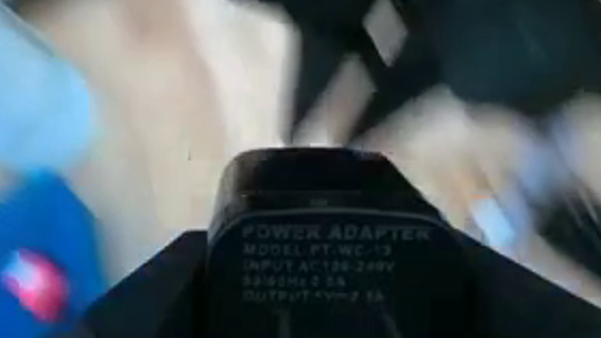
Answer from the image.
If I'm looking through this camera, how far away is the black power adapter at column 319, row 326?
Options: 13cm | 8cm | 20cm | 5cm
8cm
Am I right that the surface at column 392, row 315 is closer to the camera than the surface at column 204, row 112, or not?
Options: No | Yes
Yes
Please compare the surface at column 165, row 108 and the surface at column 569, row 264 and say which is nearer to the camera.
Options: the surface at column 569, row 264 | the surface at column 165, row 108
the surface at column 569, row 264
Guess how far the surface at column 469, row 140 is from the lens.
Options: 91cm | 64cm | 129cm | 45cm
45cm
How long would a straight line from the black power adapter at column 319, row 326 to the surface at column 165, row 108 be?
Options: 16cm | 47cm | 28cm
47cm
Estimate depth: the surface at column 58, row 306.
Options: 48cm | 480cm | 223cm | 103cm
48cm
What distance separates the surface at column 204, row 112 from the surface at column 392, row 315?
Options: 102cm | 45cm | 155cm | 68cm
45cm
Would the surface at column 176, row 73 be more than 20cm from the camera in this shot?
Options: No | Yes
Yes
